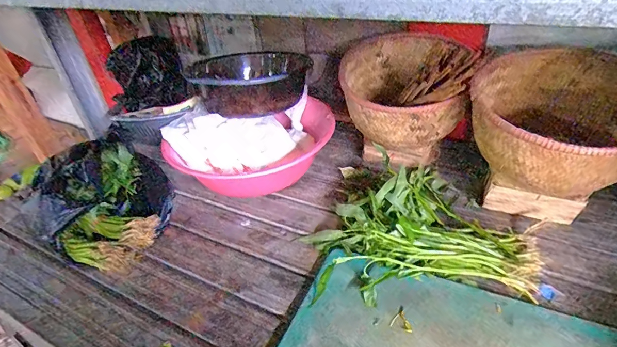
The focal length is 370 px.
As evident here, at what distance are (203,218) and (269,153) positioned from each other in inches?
7.33

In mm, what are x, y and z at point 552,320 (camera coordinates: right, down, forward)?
(320, 192, 480)

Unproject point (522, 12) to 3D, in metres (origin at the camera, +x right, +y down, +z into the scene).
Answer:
(0.148, -0.111, 0.252)

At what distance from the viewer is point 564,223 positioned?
24.71 inches

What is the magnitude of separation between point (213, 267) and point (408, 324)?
1.063 ft

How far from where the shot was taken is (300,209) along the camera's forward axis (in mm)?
725

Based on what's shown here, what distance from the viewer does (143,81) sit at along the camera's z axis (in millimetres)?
980

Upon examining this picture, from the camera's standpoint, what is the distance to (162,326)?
533mm

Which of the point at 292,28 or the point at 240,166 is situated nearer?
the point at 240,166

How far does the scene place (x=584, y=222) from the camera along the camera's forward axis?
2.060ft

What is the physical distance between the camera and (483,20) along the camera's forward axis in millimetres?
266

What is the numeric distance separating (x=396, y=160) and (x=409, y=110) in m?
0.19

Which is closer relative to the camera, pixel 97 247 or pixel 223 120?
pixel 97 247

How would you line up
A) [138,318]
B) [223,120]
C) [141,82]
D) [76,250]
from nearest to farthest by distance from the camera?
[138,318], [76,250], [223,120], [141,82]

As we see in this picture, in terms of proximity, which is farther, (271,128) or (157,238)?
(271,128)

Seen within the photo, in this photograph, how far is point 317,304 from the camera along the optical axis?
20.66 inches

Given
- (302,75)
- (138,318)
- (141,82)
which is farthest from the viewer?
(141,82)

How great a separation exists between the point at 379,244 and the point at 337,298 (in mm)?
106

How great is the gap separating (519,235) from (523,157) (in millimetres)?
149

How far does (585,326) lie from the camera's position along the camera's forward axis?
0.47 m

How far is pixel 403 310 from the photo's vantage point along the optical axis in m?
0.51

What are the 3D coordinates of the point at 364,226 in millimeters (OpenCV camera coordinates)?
(93, 87, 605)

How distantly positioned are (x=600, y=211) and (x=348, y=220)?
429 millimetres
